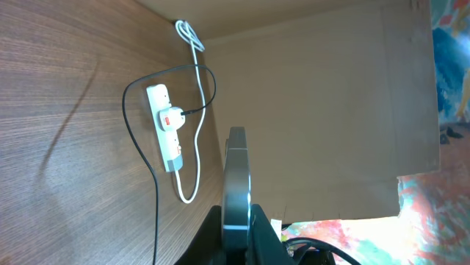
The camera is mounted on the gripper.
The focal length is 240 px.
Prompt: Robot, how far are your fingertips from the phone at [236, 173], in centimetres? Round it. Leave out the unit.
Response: 3

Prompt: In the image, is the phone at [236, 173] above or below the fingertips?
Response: above

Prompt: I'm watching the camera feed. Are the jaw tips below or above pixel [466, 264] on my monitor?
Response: above

